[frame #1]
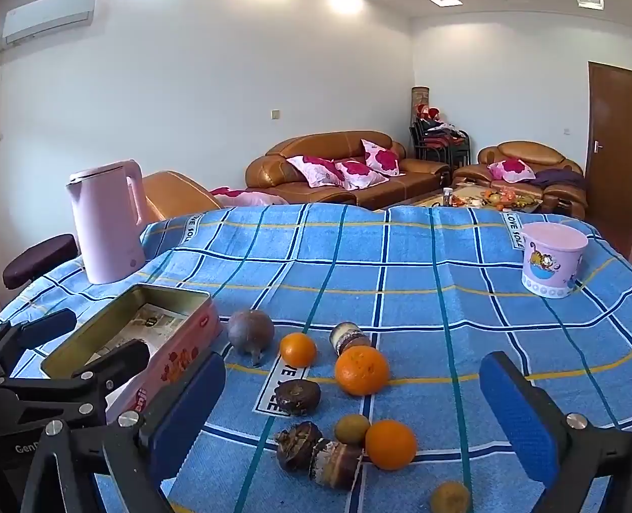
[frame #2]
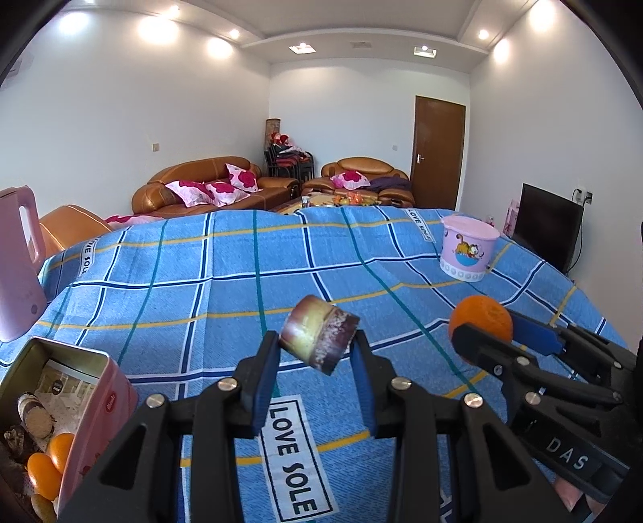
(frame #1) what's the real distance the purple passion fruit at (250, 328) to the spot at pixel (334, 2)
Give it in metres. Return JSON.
{"value_m": 3.87}

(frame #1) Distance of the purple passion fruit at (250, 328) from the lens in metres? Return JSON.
{"value_m": 0.30}

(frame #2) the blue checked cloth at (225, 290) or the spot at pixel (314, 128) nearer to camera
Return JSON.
{"value": "blue checked cloth at (225, 290)"}

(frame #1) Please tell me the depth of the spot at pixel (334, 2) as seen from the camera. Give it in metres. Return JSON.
{"value_m": 2.70}

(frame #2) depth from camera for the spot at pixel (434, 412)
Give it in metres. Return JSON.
{"value_m": 0.06}

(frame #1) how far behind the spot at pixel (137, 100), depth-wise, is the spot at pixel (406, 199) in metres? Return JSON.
{"value_m": 0.88}

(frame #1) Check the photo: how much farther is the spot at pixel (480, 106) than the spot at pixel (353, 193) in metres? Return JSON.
{"value_m": 0.99}

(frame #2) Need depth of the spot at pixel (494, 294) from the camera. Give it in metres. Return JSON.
{"value_m": 0.30}

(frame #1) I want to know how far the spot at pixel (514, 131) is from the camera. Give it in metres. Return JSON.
{"value_m": 3.20}

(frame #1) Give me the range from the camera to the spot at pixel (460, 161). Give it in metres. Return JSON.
{"value_m": 3.64}

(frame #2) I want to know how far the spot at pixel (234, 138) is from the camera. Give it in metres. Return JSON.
{"value_m": 3.14}

